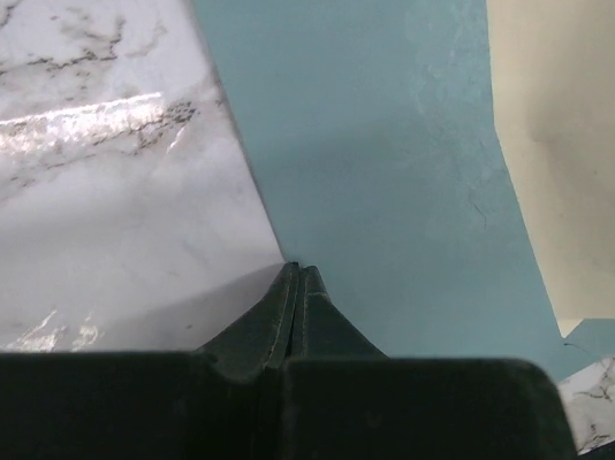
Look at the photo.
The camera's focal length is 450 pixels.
i need the depth for the spot at pixel 471,78

~15.5 centimeters

Is the spot at pixel 301,186 in excess of 9 centimeters from the lens?

Yes

Find the depth of the spot at pixel 412,119.

~15.3 centimeters

Given the spot at pixel 126,54 and the spot at pixel 461,299, return the one closer to the camera.

The spot at pixel 126,54

How much distance separates the camera from the spot at pixel 394,182?

~15.6 centimeters

Can you tell how far the spot at pixel 272,39 is from the camera?

~14.1 centimeters

